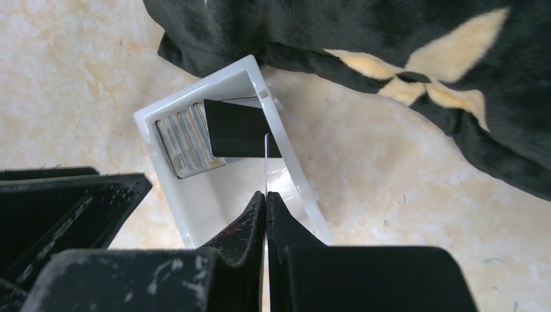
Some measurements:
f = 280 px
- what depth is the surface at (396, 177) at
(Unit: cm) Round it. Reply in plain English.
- I'd say 29 cm.
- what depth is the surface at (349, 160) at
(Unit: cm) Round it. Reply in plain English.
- I'd say 30 cm.
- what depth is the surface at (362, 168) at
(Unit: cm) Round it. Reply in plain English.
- I'd say 29 cm.
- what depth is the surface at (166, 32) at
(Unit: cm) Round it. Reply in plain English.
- I'd say 30 cm.
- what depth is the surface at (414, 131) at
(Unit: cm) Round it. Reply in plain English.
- I'd say 28 cm.
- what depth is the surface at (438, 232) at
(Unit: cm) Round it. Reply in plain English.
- I'd say 28 cm.
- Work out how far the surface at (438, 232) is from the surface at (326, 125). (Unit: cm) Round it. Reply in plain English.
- 16 cm or so.
